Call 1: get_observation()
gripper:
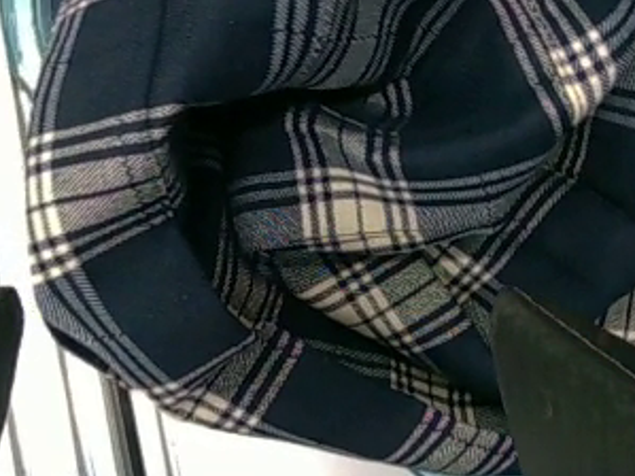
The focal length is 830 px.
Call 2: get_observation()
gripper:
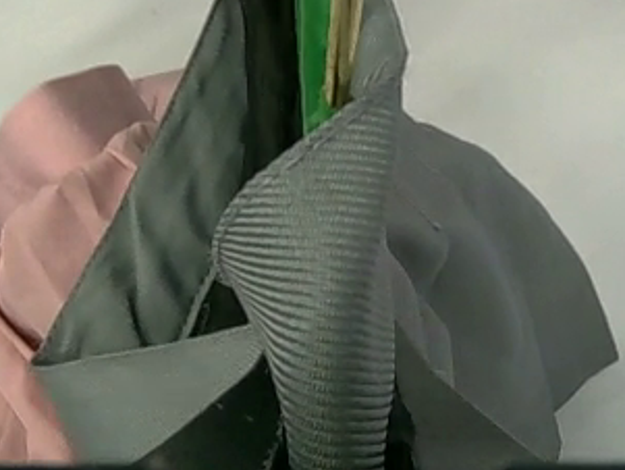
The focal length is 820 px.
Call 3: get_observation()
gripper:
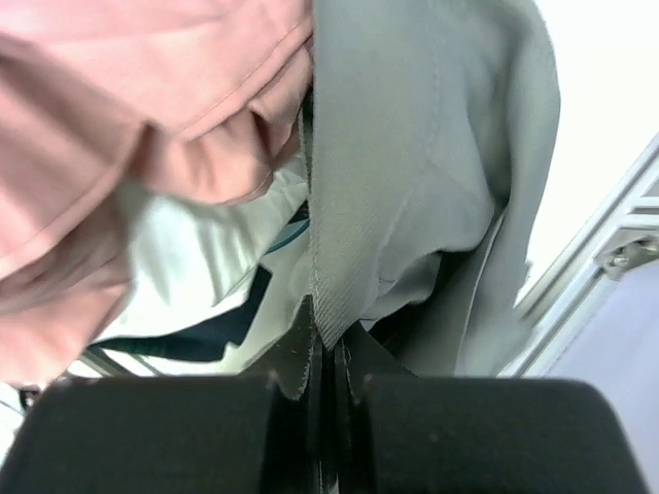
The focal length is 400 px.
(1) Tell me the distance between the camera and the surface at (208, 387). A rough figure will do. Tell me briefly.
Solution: It's 3 centimeters away.
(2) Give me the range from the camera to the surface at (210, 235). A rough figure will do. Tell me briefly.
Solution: That's 20 centimeters.
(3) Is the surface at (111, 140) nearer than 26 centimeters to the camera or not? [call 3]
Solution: Yes.
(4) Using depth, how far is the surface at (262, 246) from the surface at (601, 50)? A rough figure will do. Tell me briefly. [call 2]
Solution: About 66 centimeters.
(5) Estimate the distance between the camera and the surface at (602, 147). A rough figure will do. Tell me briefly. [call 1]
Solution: About 28 centimeters.
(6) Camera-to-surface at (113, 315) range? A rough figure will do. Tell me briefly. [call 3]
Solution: Looks like 19 centimeters.
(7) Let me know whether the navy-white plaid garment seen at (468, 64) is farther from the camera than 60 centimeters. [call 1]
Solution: No.
